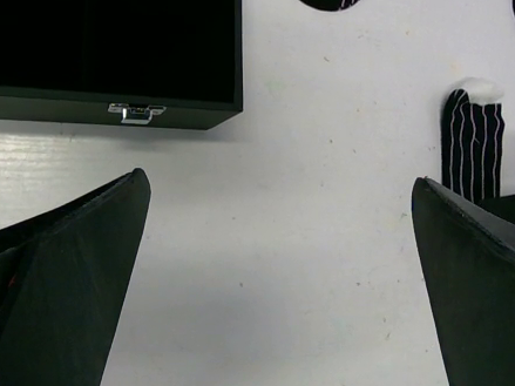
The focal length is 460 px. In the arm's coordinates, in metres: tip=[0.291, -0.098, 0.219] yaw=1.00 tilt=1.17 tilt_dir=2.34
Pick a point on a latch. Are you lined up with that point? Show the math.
Latch: at (139, 115)
Going straight down, the gripper lands at: (149, 212)
Offset right in the image ≈ -0.024 m
Offset up in the image ≈ 0.051 m
Image right, in the arm's axes = (cos(yaw), sin(yaw)) = (cos(1.00), sin(1.00)) = (0.540, 0.841)
Image up, in the arm's axes = (-sin(yaw), cos(yaw)) = (-0.841, 0.540)
Move = offset right · image right + offset up · image up = -0.024 · (0.540, 0.841) + 0.051 · (-0.841, 0.540) = (-0.056, 0.007) m
Target = tip + move = (0.291, -0.098) + (-0.056, 0.007) = (0.235, -0.091) m
Length of the move = √((-0.056)² + 0.007²) = 0.056 m
Lined up (within 0.02 m)? 0.056 ≥ 0.02, so no
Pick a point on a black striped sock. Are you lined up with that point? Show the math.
Black striped sock: at (472, 128)
Going straight down, the gripper lands at: (149, 212)
Offset right in the image ≈ 0.322 m
Offset up in the image ≈ 0.100 m
Image right, in the arm's axes = (cos(yaw), sin(yaw)) = (cos(1.00), sin(1.00)) = (0.540, 0.841)
Image up, in the arm's axes = (-sin(yaw), cos(yaw)) = (-0.841, 0.540)
Move = offset right · image right + offset up · image up = 0.322 · (0.540, 0.841) + 0.100 · (-0.841, 0.540) = (0.090, 0.325) m
Target = tip + move = (0.291, -0.098) + (0.090, 0.325) = (0.381, 0.227) m
Length of the move = √(0.090² + 0.325²) = 0.337 m
Lined up (within 0.02 m)? 0.337 ≥ 0.02, so no
